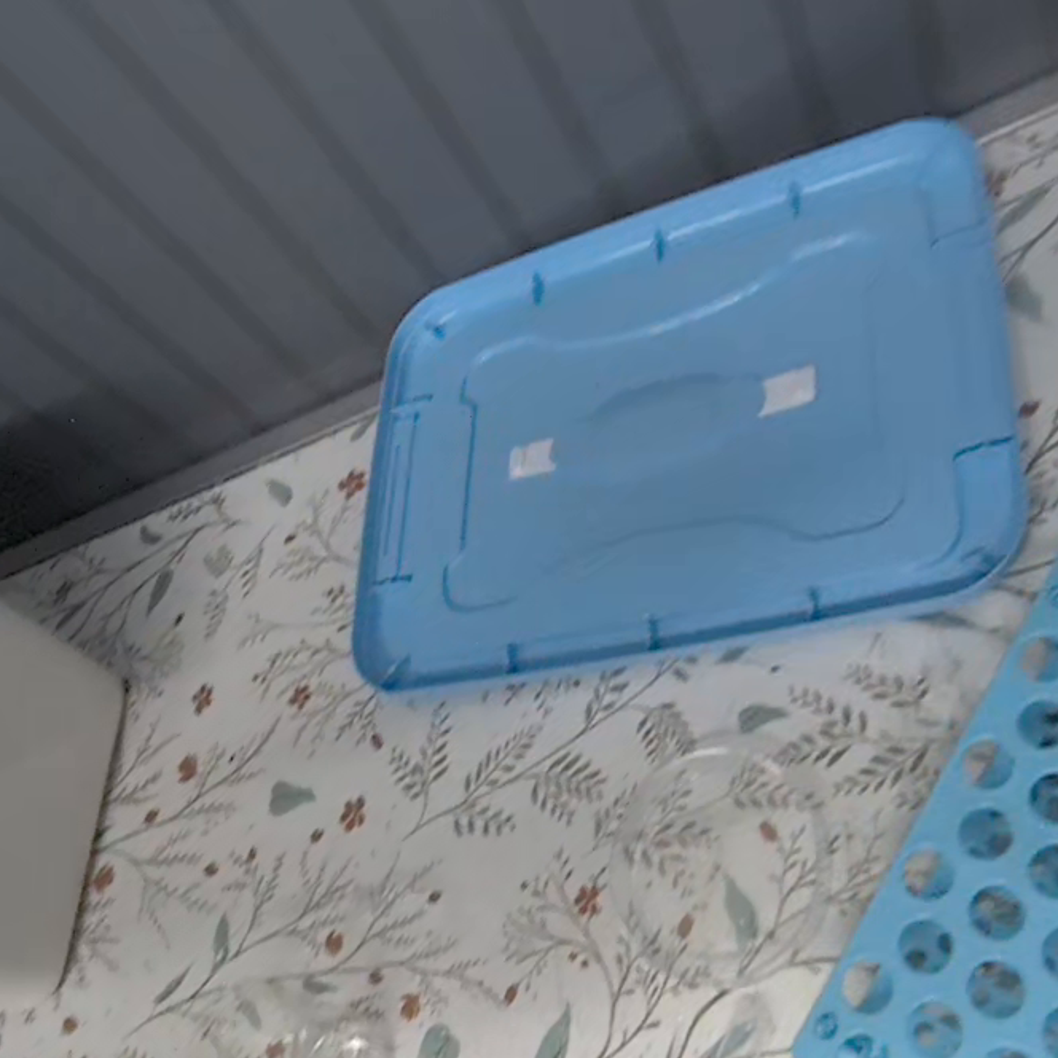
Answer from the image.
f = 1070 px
Jaw opening for the petri dish at 727,818, in centimeters? Answer: Approximately 9.1 cm
